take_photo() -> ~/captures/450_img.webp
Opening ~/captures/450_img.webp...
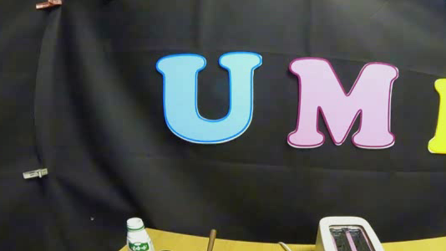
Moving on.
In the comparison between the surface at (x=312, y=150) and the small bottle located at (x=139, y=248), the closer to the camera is the small bottle located at (x=139, y=248).
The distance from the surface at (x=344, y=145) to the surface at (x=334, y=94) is 182 mm.
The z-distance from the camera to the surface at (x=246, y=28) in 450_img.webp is 816 mm.
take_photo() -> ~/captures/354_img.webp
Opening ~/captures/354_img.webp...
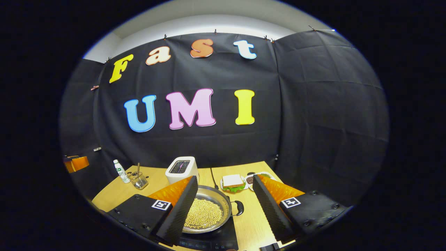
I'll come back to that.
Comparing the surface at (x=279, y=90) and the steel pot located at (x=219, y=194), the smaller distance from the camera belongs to the steel pot located at (x=219, y=194).
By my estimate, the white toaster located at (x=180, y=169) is 517 mm from the camera.
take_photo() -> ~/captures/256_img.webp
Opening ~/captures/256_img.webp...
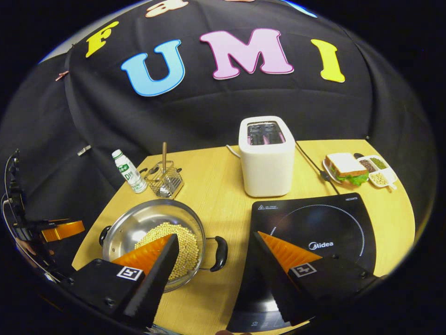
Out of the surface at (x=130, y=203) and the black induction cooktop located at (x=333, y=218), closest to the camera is the black induction cooktop located at (x=333, y=218).
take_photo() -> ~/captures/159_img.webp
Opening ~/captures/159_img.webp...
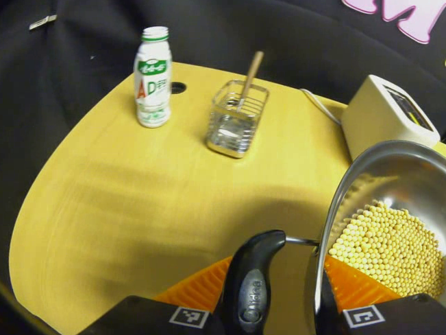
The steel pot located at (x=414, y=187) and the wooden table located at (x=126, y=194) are 369 mm apart.
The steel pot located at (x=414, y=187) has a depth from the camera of 170 mm.
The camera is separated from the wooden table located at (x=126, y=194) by 297 mm.
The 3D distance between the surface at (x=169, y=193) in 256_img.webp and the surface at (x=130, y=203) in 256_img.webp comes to 209 mm.
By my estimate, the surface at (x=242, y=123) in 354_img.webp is 951 mm from the camera.
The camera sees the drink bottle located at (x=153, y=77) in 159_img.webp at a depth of 312 mm.
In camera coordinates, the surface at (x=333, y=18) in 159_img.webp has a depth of 415 mm.
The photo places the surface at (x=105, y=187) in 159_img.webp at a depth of 298 mm.
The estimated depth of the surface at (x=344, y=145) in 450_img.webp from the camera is 755 mm.
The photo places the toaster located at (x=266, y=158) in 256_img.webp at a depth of 314 mm.
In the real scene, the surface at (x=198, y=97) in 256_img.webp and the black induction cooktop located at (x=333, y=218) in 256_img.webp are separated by 753 mm, point to point.
